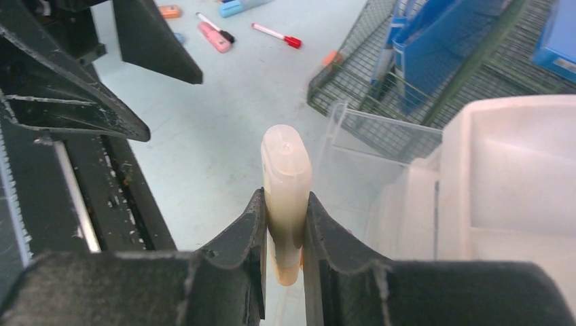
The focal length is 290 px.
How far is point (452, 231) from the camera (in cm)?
18.7
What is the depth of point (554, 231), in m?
0.200
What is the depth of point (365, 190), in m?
0.429
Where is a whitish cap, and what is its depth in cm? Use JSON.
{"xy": [285, 170], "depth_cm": 9.8}
